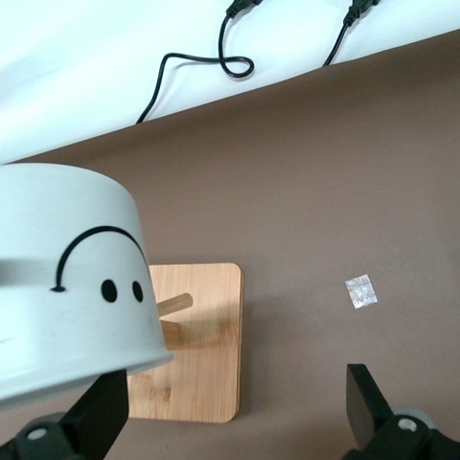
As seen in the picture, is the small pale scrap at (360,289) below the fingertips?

No.

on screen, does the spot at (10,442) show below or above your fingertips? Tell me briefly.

In the photo, the spot at (10,442) is below the fingertips.

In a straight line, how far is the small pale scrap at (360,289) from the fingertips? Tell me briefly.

About 0.240 m straight-line.

